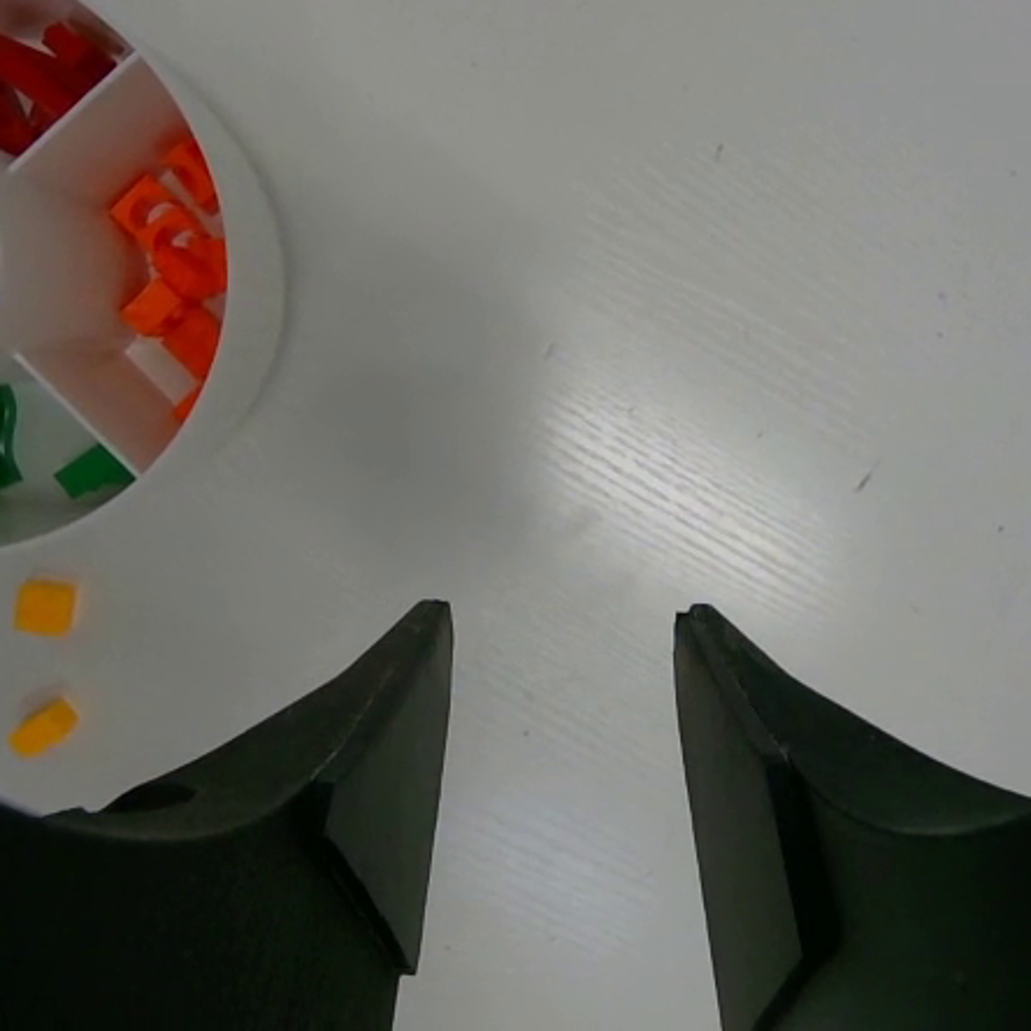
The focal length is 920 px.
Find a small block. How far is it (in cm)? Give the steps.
Position in the image: (42, 602)
Opposite edges: (17, 608), (75, 608)
Size in pixels = 75 - 17 = 58 px
True size ≈ 1.9 cm
Distance from the camera = focal length × true size / size in pixels = 920 × 1.9 / 58 = 30.1 cm
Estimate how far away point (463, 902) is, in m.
0.358
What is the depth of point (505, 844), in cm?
35.6
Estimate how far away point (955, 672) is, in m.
0.366
